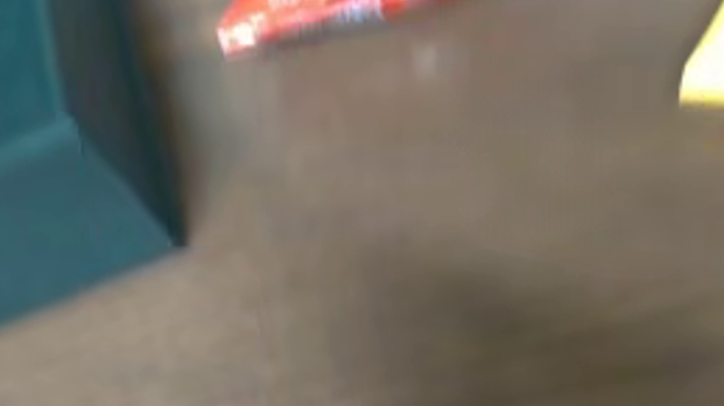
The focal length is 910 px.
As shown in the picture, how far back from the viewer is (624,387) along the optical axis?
249 millimetres

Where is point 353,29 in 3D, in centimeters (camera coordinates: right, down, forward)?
(-0.4, -6.2, 33.0)

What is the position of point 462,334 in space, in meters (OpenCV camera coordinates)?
(0.028, 0.038, 0.266)

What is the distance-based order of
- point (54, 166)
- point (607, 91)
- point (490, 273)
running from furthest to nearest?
point (607, 91), point (490, 273), point (54, 166)

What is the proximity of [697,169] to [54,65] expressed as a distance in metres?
0.186

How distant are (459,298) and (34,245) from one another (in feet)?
0.420

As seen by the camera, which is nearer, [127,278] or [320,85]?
[127,278]

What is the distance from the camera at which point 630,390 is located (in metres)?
0.249

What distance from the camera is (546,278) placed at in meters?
0.269

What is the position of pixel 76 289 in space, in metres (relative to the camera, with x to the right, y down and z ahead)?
(-0.094, 0.029, 0.290)

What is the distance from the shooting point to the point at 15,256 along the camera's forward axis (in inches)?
10.45

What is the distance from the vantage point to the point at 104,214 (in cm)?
26.5

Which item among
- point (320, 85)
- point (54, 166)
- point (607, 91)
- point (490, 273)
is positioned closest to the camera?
point (54, 166)

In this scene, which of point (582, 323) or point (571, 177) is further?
point (571, 177)

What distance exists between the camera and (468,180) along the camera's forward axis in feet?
0.950

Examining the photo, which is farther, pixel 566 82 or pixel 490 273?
pixel 566 82

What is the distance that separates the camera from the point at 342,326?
0.902 feet

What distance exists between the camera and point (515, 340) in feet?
0.858

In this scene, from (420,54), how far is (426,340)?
104 mm

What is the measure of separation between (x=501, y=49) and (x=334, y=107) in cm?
5.9

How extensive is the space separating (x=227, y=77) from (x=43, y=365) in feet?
0.402

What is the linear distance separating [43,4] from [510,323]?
164 millimetres

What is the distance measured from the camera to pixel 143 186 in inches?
11.10
